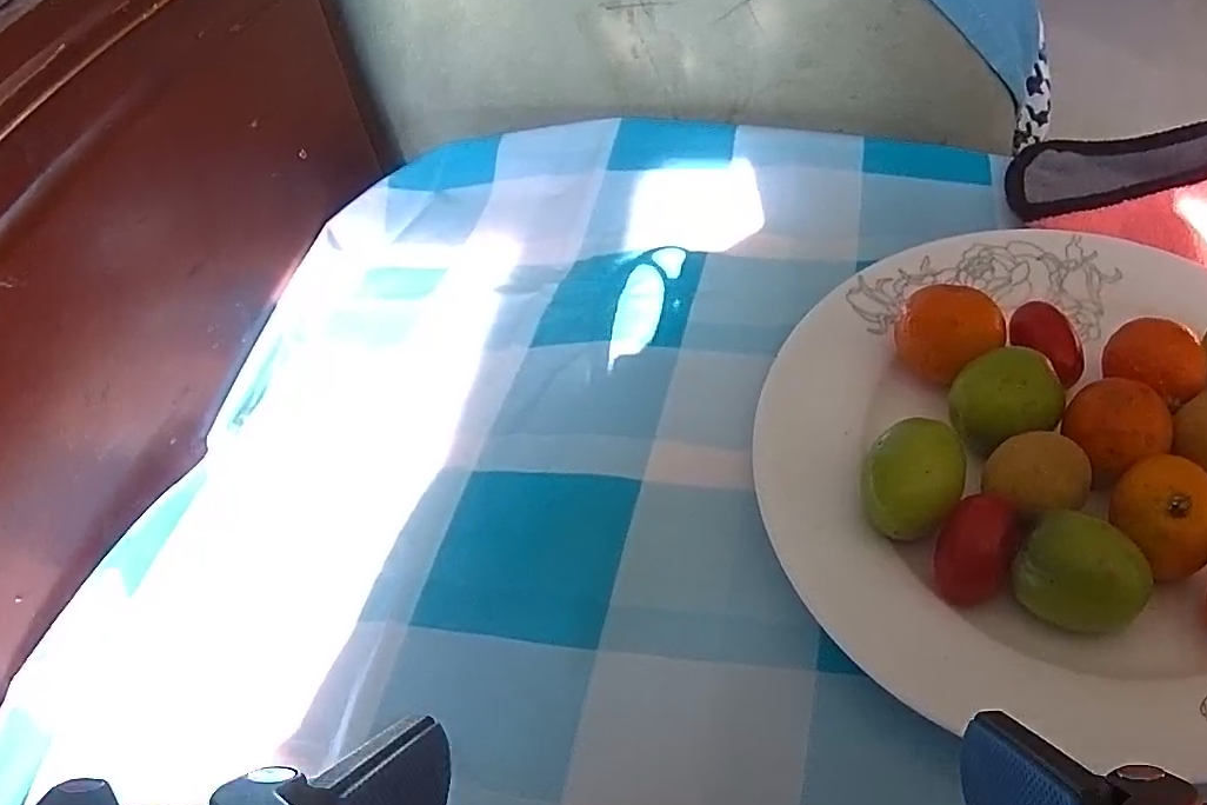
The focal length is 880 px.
Q: From which side should air be blown at the small red tomato at (977, 543) to move it toward the photo's middle, left or right?
A: Right
Q: If the orange at (1166, 500) were moved slightly leftward in the frame, would it get farther from the small red tomato at (977, 543) in the image?
A: No
